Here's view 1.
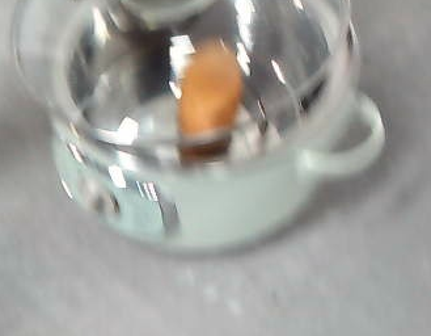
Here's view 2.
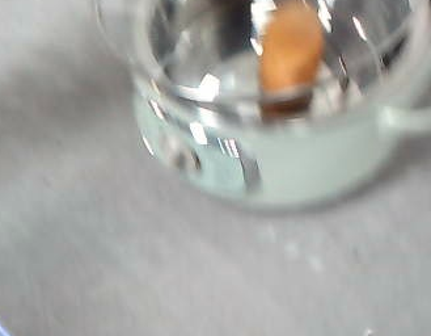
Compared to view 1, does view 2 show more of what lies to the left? yes
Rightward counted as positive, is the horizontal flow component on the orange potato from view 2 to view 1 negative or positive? negative
